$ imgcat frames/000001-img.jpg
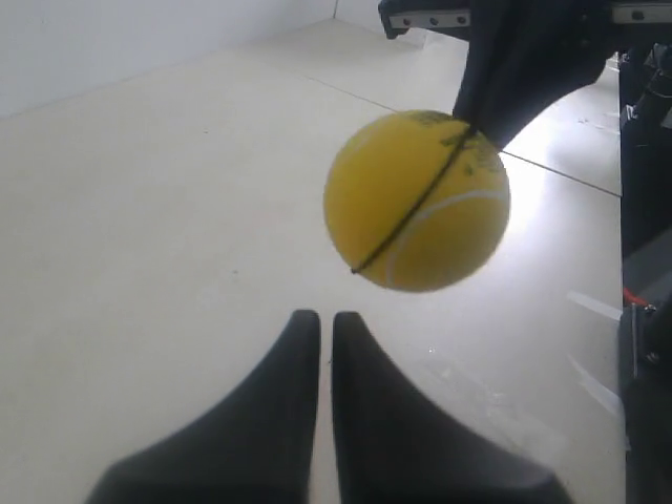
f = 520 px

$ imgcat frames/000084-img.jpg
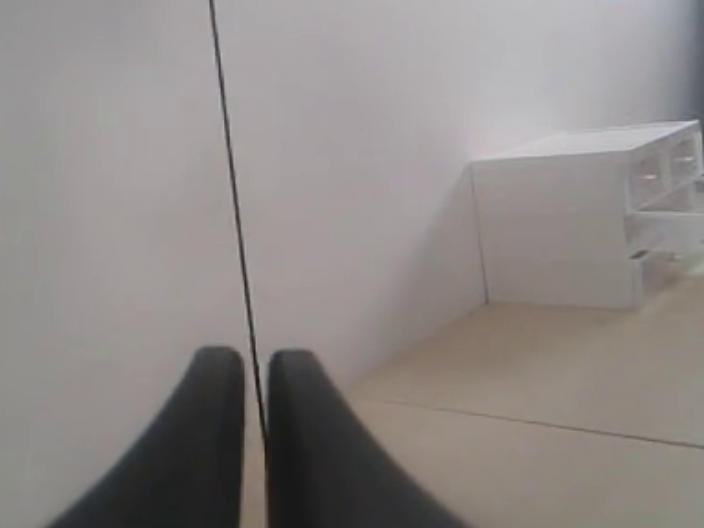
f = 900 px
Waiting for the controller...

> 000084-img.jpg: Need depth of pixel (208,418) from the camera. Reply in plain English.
It's about 3.7 inches away.
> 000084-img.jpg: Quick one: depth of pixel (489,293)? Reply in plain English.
Depth: 58.6 inches.
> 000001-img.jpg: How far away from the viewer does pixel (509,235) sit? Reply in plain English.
The camera is 24.6 inches from pixel (509,235).
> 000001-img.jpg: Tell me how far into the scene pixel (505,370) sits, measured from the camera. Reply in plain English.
Looks like 17.6 inches.
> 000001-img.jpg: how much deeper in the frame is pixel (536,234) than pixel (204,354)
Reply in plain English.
9.2 inches farther.
